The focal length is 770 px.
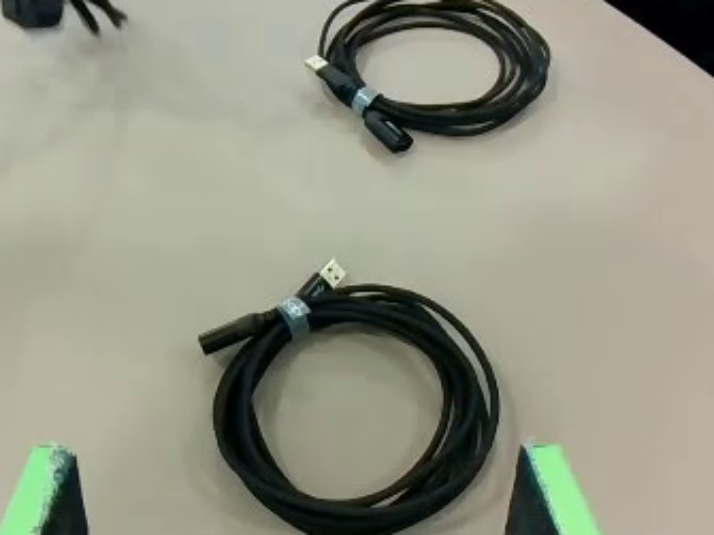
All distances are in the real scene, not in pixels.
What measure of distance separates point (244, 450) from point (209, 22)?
0.363m

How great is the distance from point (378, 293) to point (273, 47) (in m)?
0.242

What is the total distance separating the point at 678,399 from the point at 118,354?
0.301m

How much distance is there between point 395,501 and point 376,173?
0.693 ft

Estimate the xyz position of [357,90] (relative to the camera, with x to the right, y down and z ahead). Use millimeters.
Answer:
(1, -115, 492)

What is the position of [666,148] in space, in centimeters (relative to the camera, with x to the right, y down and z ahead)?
(20.9, -8.0, 48.5)

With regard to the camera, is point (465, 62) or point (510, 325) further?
point (465, 62)

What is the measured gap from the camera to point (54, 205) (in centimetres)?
46.4

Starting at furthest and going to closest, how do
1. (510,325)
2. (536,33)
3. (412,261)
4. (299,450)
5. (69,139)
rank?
(536,33) → (69,139) → (412,261) → (510,325) → (299,450)

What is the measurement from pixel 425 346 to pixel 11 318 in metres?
0.236

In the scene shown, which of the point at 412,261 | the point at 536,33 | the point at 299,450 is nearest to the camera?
the point at 299,450

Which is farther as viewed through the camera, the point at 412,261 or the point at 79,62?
the point at 79,62

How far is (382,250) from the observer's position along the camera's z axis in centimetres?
43.8

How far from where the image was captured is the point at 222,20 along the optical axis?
57.7 centimetres

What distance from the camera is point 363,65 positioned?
538 mm

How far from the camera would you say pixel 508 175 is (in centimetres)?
47.1

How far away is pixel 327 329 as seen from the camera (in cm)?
40.8

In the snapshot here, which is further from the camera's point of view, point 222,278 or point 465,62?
point 465,62

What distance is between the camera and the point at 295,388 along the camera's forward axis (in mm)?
386

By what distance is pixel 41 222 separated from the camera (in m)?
0.456

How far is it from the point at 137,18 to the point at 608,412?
0.462m

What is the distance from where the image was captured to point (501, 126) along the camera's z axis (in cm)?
49.7

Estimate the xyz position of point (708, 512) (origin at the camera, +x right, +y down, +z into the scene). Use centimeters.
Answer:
(17.7, 11.9, 34.1)
